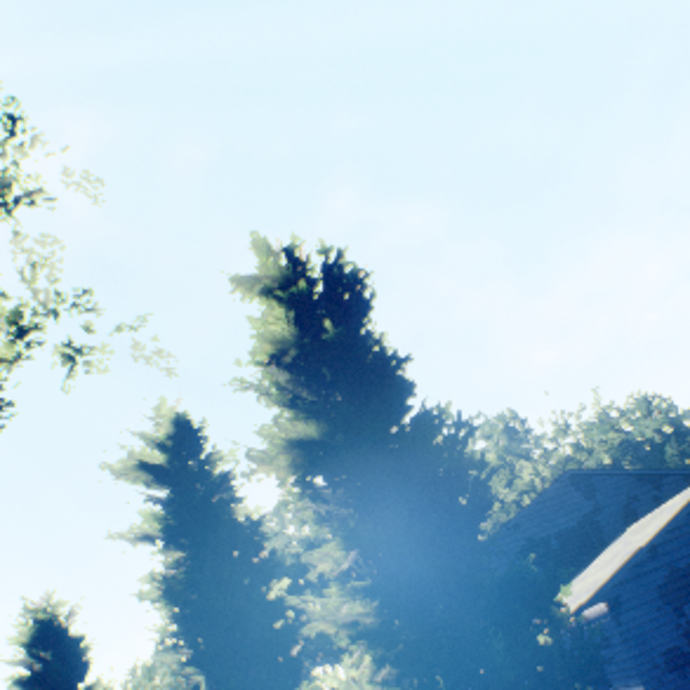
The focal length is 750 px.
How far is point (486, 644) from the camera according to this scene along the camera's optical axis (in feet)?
47.7

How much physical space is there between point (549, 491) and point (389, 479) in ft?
53.1

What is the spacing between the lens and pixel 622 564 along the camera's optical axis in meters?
18.5

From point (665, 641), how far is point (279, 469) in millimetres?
11120

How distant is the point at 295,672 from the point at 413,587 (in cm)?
2659

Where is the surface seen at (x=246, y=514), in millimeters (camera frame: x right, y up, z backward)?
(-5483, -10130, -43249)

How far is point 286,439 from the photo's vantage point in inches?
697

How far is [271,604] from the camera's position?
40.3 m

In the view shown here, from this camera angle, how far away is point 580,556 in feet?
95.4

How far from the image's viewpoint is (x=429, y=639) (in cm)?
1561

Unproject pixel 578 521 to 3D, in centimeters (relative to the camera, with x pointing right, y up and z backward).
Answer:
(982, -757, -2982)

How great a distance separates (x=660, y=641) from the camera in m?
18.1

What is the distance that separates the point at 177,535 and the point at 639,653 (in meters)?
31.3

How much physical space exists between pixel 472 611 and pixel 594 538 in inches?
603

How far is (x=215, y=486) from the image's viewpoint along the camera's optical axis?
45036 mm

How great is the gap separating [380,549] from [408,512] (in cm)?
106

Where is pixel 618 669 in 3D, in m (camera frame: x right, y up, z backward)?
(7.49, -9.00, -18.66)

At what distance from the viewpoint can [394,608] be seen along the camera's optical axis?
16340 mm
